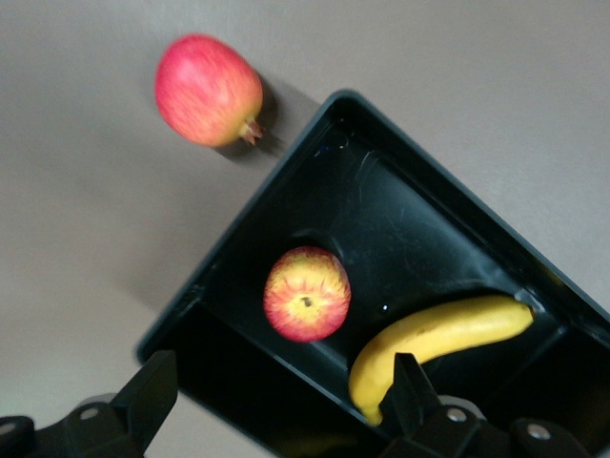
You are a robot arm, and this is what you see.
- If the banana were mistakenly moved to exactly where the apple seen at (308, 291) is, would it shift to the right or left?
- left
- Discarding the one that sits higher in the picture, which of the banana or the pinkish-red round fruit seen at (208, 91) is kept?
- the banana
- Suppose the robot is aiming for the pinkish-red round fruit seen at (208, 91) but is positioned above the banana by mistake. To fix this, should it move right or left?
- left
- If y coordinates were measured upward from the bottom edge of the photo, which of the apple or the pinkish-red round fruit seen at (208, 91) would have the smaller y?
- the apple
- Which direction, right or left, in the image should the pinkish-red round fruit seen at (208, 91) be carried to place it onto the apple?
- right
